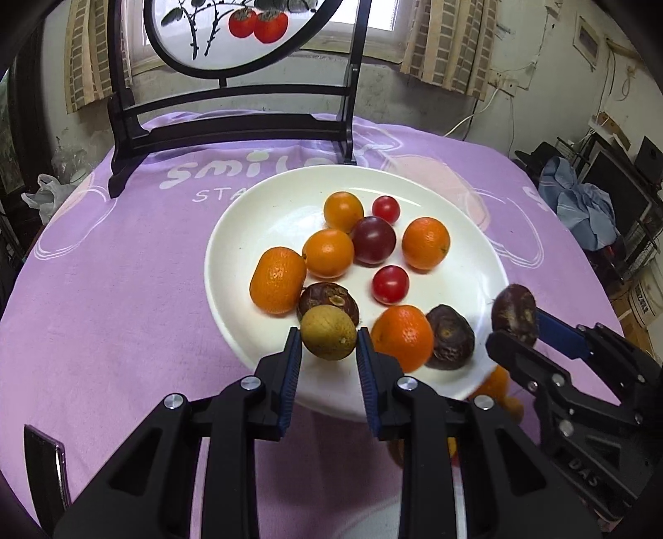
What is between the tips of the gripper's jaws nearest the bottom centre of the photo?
A small, round, yellow-brown fruit is between the jaw tips.
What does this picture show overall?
Black robot grippers reach over a white plate of assorted small fruits on a table with a purple cloth, in a cluttered room.
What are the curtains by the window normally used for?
They are used to block light and give privacy.
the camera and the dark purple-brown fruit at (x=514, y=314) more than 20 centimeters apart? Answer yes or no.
No.
